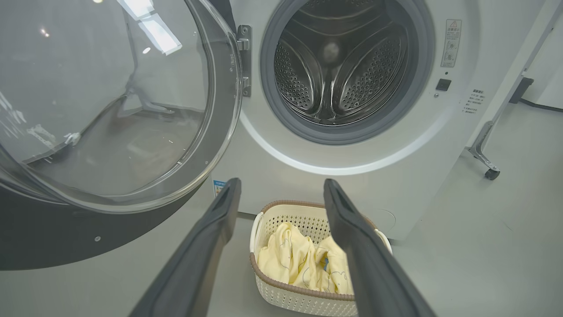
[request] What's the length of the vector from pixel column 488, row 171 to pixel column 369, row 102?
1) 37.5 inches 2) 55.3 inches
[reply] 1)
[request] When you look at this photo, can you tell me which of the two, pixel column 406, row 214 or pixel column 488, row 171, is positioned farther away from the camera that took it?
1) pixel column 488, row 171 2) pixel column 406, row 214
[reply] 1)
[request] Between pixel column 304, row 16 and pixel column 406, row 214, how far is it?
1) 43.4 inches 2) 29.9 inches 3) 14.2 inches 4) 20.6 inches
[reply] 4)
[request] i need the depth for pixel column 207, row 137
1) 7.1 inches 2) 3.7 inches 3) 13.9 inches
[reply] 3)
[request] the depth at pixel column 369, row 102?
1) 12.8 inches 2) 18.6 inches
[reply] 2)
